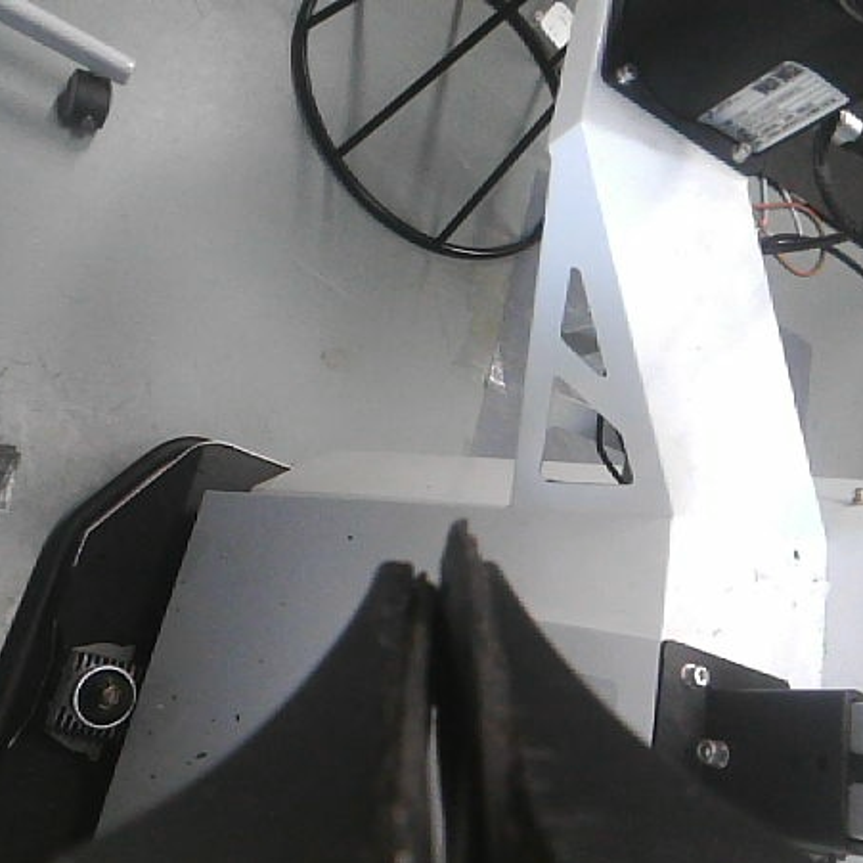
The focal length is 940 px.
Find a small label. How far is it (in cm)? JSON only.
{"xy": [793, 96], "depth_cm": 40.6}
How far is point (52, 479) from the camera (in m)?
0.958
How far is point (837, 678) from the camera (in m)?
0.544
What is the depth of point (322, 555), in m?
0.693
